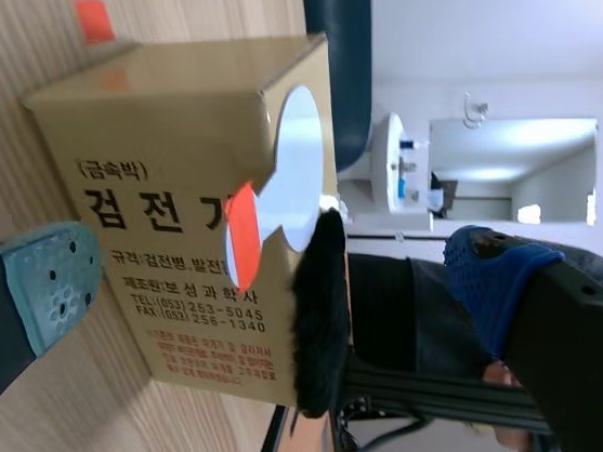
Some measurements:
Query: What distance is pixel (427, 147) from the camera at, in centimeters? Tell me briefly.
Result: Along the camera's viewing axis, pixel (427, 147) is 279.4 cm out.
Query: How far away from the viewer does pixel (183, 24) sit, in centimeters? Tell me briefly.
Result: The depth of pixel (183, 24) is 27.7 cm.
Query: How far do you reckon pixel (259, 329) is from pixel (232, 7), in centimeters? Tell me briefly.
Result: Pixel (232, 7) lies at a distance from pixel (259, 329) of about 27.0 cm.
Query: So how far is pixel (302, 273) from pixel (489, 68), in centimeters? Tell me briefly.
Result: The direct distance between pixel (302, 273) and pixel (489, 68) works out to 274.0 cm.
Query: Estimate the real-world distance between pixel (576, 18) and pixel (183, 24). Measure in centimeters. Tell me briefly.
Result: The 3D distance between pixel (576, 18) and pixel (183, 24) comes to 225.5 cm.
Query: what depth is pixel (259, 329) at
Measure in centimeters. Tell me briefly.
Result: Pixel (259, 329) is at a depth of 20.1 cm.
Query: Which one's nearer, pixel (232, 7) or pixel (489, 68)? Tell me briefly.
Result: Weighing pixel (232, 7) against pixel (489, 68) for camera distance, the nearer is pixel (232, 7).
